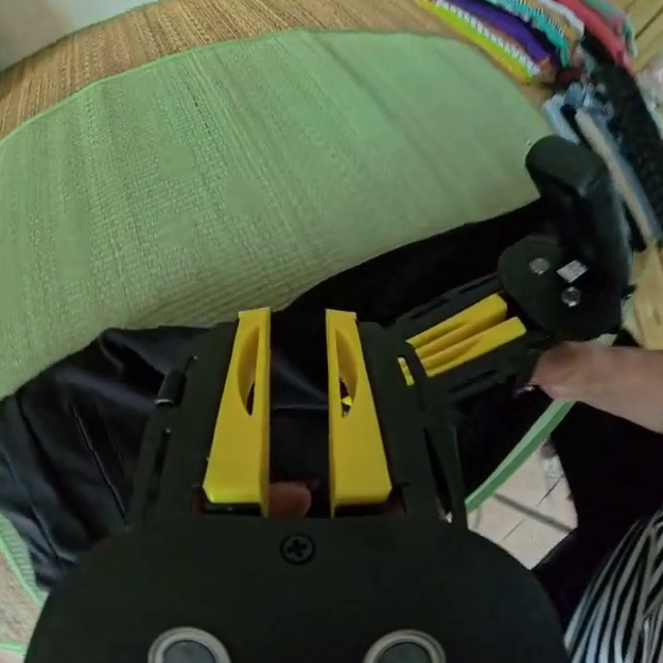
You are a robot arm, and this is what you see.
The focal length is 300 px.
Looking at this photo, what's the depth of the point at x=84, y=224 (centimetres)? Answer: 26.0 centimetres
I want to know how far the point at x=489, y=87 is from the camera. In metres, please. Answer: 0.496 metres
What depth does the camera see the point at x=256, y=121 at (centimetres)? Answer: 33.1 centimetres
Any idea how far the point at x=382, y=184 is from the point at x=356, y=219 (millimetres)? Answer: 69 millimetres
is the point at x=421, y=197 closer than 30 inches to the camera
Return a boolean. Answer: true
